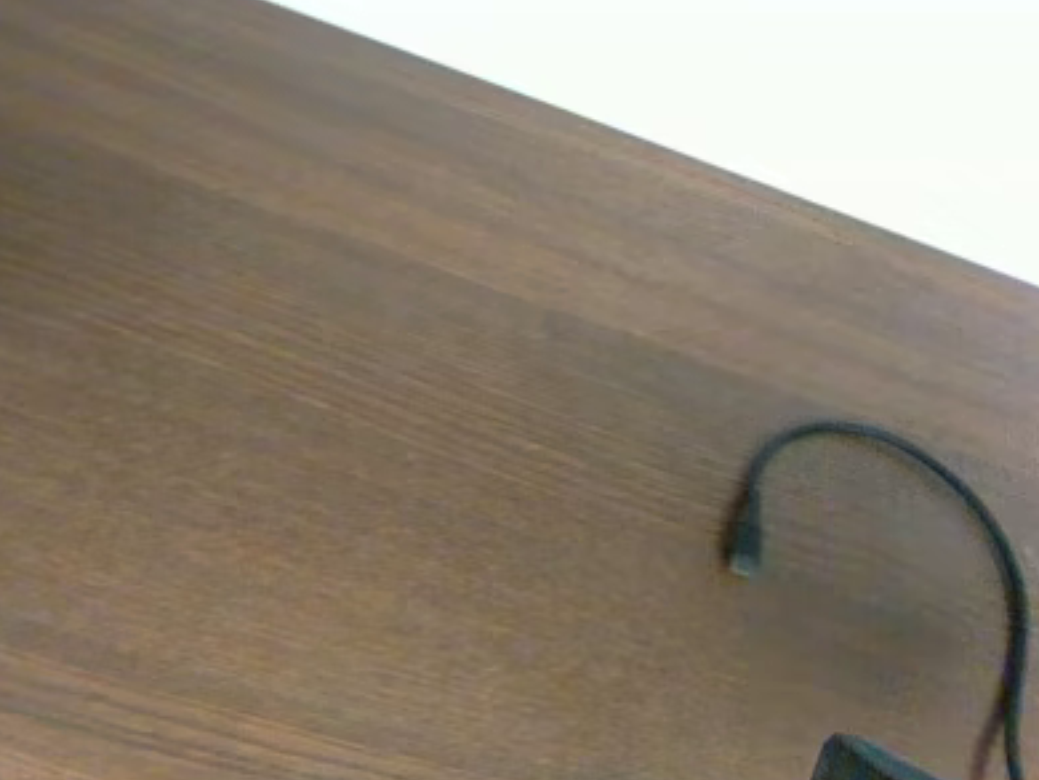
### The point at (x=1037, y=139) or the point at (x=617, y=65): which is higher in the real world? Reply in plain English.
Of the point at (x=1037, y=139) and the point at (x=617, y=65), the point at (x=1037, y=139) is higher.

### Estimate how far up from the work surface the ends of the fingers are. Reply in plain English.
To bring its tips level with the work surface, the hand must descend 25.9 cm.

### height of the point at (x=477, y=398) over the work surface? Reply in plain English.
Measured up from the work surface, the point at (x=477, y=398) is at 0.0 cm.

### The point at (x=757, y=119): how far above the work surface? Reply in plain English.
Relative to the work surface, the height of the point at (x=757, y=119) is 3.9 cm.

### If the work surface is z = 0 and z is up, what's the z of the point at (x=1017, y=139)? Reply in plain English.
Relative to the work surface, the height of the point at (x=1017, y=139) is 8.3 cm.

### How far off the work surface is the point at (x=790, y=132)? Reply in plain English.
Measured up from the work surface, the point at (x=790, y=132) is at 3.9 cm.

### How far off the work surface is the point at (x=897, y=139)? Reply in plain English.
Measured up from the work surface, the point at (x=897, y=139) is at 5.9 cm.

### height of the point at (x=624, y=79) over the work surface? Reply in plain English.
The point at (x=624, y=79) is 3.3 cm above the work surface.

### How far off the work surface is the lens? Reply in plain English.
The camera is 35.8 cm above the work surface.

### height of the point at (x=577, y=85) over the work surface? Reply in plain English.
The point at (x=577, y=85) is 1.7 cm above the work surface.

